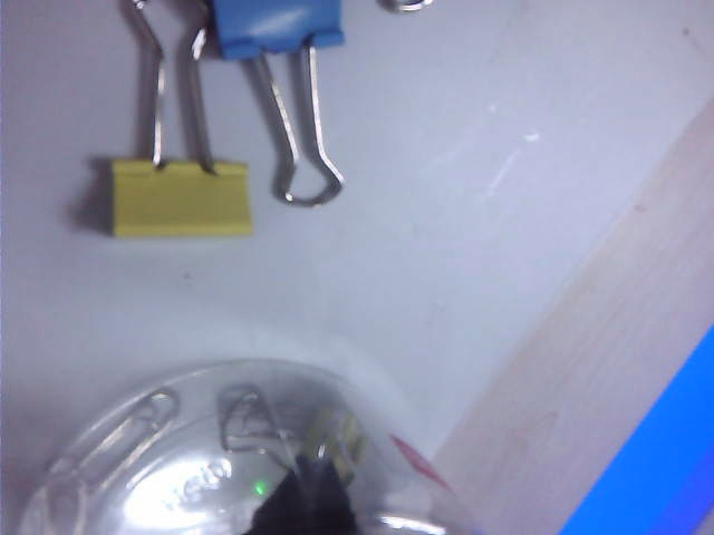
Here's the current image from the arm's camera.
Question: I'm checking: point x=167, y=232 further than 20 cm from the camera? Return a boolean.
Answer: false

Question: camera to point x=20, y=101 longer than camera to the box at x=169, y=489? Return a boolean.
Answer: false

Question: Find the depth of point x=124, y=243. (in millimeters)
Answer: The camera is 106 mm from point x=124, y=243.

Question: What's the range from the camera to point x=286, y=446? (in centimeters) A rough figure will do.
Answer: Estimated at 13 cm.

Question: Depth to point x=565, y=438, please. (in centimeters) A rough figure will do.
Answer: About 25 cm.

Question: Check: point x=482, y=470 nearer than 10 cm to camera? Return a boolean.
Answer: false

